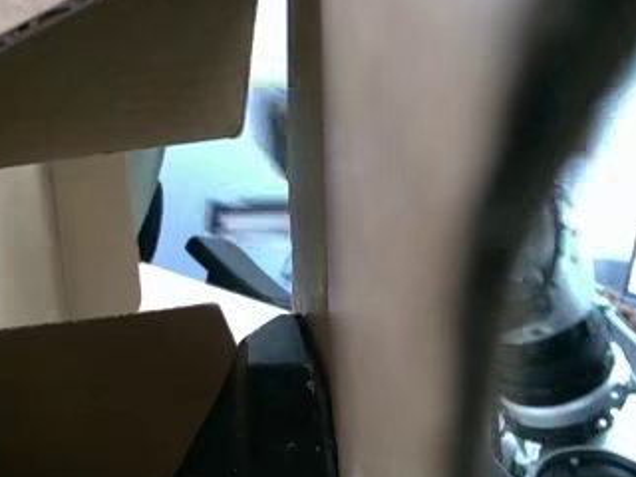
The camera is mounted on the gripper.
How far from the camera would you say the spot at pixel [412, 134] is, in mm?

Depth: 64 millimetres.

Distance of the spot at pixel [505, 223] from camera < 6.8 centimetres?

Yes.

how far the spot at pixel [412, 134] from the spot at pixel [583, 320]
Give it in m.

Approximately 0.329 metres.

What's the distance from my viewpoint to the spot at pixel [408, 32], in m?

Close to 0.067 metres.

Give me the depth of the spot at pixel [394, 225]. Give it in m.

Depth: 0.066 metres.

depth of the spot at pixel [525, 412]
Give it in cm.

It's 39.8 centimetres away.

